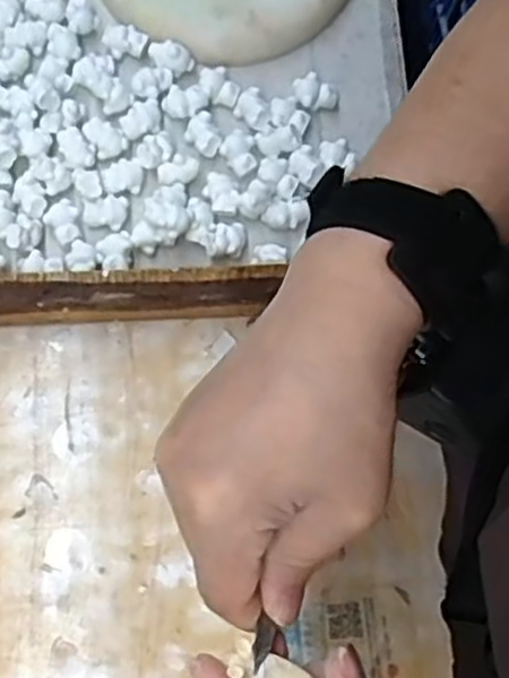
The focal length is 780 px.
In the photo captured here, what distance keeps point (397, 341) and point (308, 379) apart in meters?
0.033

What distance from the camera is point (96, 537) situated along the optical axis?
1.357 feet

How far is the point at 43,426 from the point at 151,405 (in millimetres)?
61

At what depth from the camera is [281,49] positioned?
1.588 feet

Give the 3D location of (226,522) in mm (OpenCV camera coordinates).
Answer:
(-9, 55, 234)

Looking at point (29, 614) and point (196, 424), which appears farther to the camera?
point (29, 614)

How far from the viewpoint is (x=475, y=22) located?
292mm

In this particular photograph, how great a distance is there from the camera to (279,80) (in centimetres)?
48.0

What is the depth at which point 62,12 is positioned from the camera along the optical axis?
463mm

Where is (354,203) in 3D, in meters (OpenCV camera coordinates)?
(0.033, -0.045, 0.271)

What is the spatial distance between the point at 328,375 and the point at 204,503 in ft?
0.177

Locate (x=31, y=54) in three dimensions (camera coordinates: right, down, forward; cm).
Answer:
(-13.5, -17.0, 46.3)

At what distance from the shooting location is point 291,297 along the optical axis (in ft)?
0.852

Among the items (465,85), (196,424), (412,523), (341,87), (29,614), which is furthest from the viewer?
(341,87)

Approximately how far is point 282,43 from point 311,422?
31.6 centimetres

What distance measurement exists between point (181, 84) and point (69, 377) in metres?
0.188

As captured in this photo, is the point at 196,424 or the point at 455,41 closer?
the point at 196,424

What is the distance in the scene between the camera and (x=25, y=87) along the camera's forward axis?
1.465 feet

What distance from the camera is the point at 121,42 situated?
18.32 inches

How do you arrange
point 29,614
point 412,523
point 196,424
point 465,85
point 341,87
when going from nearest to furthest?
point 196,424
point 465,85
point 29,614
point 412,523
point 341,87

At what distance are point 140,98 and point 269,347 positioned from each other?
0.263 m

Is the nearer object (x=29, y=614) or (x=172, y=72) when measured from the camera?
(x=29, y=614)

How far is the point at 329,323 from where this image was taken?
0.250 metres
